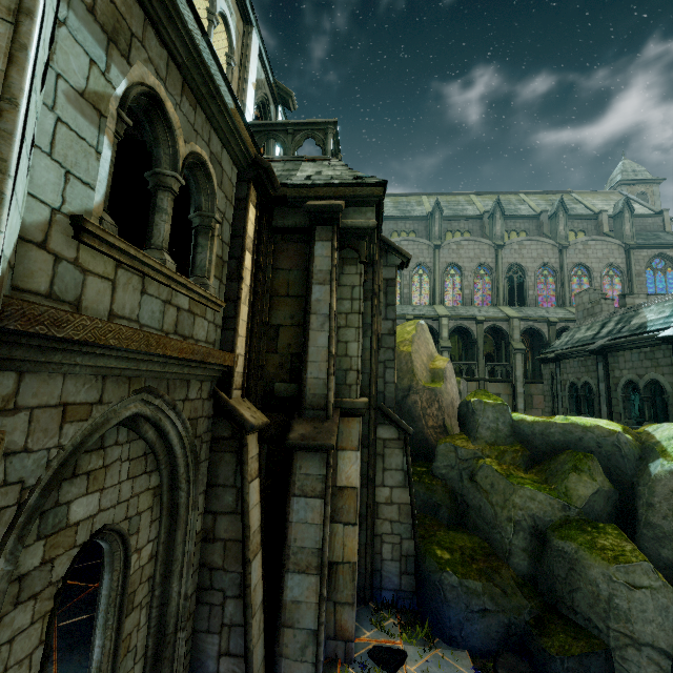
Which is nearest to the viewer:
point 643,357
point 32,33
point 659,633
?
point 32,33

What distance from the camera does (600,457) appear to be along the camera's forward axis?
728 cm

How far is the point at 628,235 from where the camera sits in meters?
32.4

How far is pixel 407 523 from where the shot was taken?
7457 millimetres

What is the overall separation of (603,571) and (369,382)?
16.8 ft

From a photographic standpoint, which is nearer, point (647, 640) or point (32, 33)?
point (32, 33)

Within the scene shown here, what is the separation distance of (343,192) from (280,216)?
1355mm

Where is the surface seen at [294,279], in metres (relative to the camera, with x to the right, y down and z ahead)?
(-0.83, -1.15, 6.73)

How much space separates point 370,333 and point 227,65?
7121mm

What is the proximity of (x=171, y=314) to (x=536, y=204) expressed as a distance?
4664 cm

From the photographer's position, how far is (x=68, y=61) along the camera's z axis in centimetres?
254

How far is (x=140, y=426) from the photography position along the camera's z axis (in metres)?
3.81

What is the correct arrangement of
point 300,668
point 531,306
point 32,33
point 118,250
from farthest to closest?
point 531,306, point 300,668, point 118,250, point 32,33

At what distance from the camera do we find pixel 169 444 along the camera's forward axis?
13.8 ft

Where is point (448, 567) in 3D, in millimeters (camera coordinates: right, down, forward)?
(2179, 4491, 6547)

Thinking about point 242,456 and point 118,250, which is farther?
point 242,456

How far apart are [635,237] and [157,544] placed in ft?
143

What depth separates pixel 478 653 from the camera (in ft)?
20.0

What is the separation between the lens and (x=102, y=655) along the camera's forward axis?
139 inches

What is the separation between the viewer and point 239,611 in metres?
4.61

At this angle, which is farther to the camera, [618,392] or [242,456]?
[618,392]

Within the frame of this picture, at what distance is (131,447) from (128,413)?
64 cm

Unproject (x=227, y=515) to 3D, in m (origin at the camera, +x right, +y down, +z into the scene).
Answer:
(-1.56, 2.56, 4.81)
